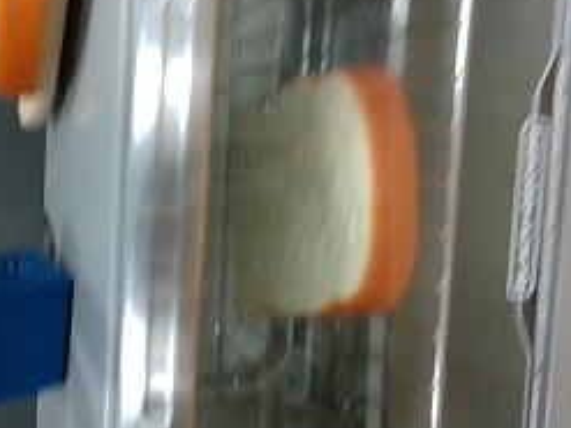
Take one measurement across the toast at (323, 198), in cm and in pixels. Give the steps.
Physical size ≈ 10.0 cm
Edges: (323, 75), (323, 315)
Size in the image = 315 − 75 = 240 px
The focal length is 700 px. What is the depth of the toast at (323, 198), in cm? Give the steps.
Distance = focal length × physical size / size in the image = 700 × 10.0 / 240 = 29.2 cm
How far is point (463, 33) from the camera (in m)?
0.263
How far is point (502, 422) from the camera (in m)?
0.279
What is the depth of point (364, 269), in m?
0.267
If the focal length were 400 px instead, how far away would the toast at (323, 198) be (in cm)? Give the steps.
Distance = focal length × physical size / size in the image = 400 × 10.0 / 240 = 16.7 cm
